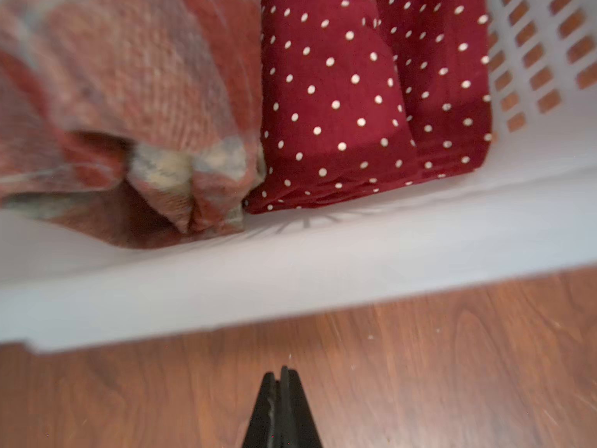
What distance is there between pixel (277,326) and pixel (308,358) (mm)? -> 26 millimeters
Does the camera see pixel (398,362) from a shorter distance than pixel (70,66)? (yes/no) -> no
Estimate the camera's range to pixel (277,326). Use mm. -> 160 millimeters
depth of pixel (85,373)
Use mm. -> 165 millimeters
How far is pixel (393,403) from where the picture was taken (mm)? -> 148 millimeters
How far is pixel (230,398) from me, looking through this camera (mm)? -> 155 millimeters
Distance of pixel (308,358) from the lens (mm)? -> 155 millimeters
